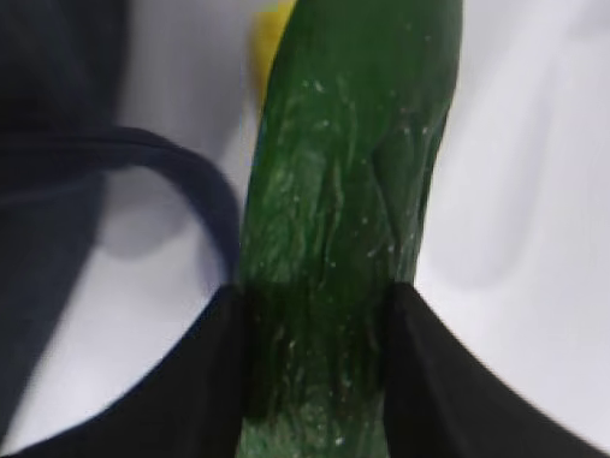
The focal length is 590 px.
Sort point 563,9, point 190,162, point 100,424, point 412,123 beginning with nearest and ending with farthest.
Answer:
point 100,424 → point 412,123 → point 563,9 → point 190,162

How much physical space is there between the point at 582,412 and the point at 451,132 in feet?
0.370

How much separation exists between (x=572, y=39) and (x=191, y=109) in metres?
0.148

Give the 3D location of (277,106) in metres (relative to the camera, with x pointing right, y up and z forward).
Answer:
(-0.005, 0.023, 0.111)

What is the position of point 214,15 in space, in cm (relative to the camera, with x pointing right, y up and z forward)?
(-3.6, 8.6, 23.5)

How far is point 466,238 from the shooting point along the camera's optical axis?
221 millimetres

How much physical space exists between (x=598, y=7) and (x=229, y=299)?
161mm

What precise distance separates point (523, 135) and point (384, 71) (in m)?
0.121

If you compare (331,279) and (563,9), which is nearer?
(331,279)

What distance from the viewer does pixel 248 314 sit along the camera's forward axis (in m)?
0.112

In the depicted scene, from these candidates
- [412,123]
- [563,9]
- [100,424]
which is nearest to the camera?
[100,424]

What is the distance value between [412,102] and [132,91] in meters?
0.181

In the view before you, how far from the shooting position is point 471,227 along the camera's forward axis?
21.9cm

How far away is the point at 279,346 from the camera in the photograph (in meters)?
0.113

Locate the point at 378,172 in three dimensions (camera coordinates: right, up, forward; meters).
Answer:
(0.013, 0.010, 0.106)

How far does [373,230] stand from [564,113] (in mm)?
127

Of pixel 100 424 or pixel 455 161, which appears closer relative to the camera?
pixel 100 424

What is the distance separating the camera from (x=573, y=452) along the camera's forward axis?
66 millimetres

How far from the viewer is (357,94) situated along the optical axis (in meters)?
0.104

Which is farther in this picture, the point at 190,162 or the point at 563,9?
the point at 190,162

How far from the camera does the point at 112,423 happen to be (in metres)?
0.075

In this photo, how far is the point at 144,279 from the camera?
0.900 feet

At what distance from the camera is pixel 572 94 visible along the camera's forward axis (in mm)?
198
